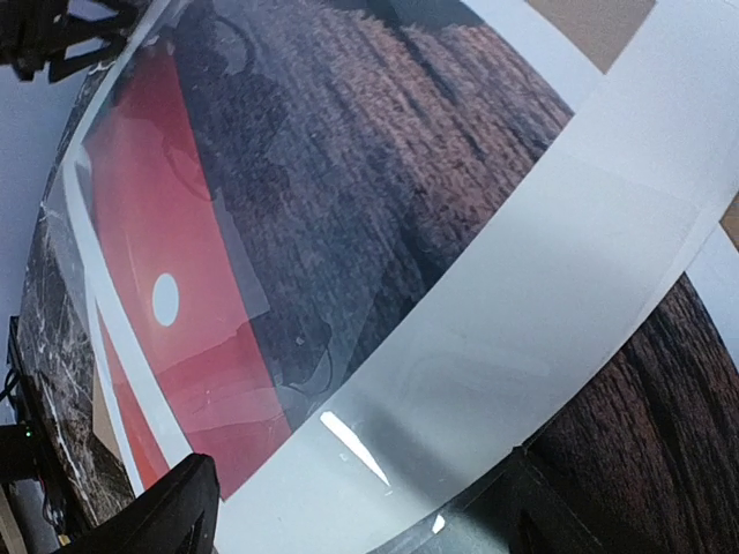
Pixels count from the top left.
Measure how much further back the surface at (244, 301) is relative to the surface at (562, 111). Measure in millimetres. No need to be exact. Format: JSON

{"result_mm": 54}

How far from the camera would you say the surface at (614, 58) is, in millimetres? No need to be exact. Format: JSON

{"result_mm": 89}

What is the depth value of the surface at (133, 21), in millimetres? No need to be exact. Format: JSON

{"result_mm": 224}

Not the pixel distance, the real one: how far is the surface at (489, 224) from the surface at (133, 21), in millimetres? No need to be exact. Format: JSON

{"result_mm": 300}

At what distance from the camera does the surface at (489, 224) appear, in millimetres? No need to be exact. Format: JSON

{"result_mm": 106}

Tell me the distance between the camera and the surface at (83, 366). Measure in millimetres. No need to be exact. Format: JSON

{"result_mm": 240}

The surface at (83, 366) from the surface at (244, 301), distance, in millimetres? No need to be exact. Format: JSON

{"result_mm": 191}

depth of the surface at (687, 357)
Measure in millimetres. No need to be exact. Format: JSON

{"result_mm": 75}

